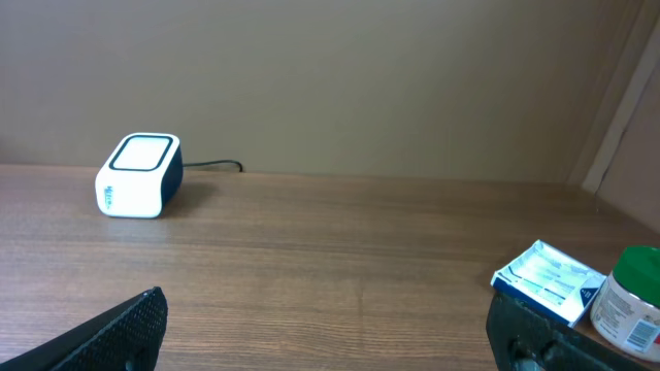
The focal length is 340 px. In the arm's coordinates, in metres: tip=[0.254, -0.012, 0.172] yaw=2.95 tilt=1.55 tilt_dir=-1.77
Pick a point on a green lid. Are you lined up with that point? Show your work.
Green lid: pixel (637, 266)
Going straight down, the gripper lands: below the picture
Gap right in the picture ~ 0.286 m
Gap up in the picture ~ 0.168 m
Picture right, in the arm's axes = (cos(yaw), sin(yaw)) = (cos(2.95), sin(2.95)) = (-0.982, 0.190)
Picture up, in the arm's axes = (-sin(yaw), cos(yaw)) = (-0.190, -0.982)
Move = gap right * picture right + gap up * picture up = 0.286 * (-0.982, 0.190) + 0.168 * (-0.190, -0.982) = (-0.313, -0.111) m
Target = tip + move = (0.254, -0.012) + (-0.313, -0.111) = (-0.059, -0.123) m
Distance to move = sqrt((-0.313)**2 + (-0.111)**2) = 0.332 m
Lined up (within 0.02 m)? 0.332 >= 0.02, so no
